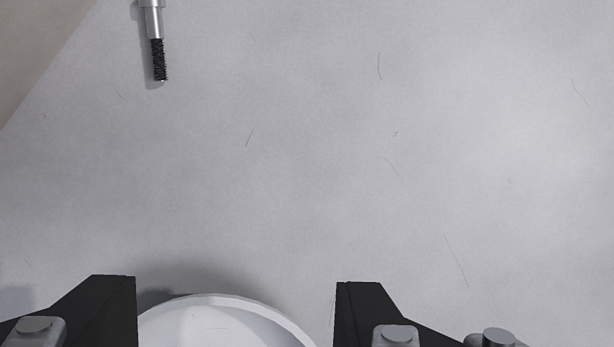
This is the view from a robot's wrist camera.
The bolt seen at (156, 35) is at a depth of 5.9 inches.
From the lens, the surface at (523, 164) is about 6.7 inches away.
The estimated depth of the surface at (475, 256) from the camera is 7.0 inches.
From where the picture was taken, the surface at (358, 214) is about 6.8 inches away.
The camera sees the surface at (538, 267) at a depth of 7.1 inches.
